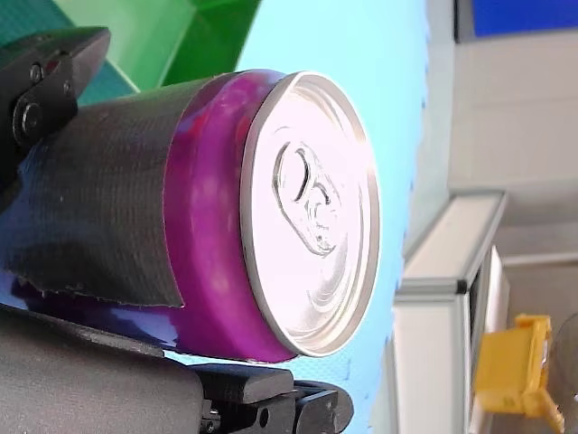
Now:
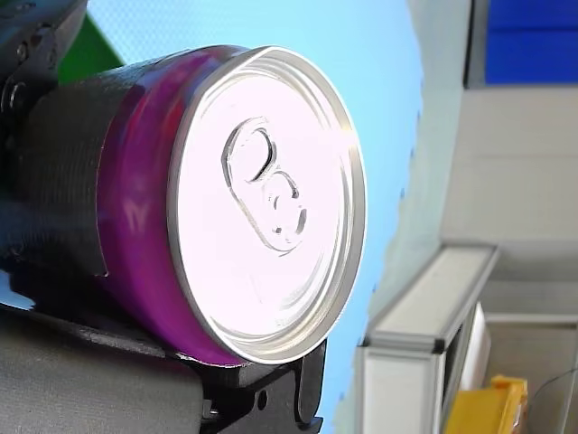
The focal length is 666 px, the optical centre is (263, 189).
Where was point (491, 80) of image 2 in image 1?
[481, 32]
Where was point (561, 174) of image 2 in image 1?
[558, 116]
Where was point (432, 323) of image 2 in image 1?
[452, 266]
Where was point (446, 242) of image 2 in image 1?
[455, 192]
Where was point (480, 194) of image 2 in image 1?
[483, 143]
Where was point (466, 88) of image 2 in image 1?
[457, 42]
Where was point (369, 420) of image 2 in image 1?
[402, 368]
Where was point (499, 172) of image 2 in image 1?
[499, 119]
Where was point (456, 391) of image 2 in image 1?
[482, 332]
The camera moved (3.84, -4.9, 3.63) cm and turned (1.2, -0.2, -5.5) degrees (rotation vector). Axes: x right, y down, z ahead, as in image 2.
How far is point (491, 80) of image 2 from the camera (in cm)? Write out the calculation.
Match in image 1: (481, 32)
Lens distortion: too large to triangulate
Depth by eye ≈ 185.5 cm
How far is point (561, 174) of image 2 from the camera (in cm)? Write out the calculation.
Match in image 1: (558, 116)
Lens distortion: too large to triangulate
Depth by eye ≈ 160.9 cm
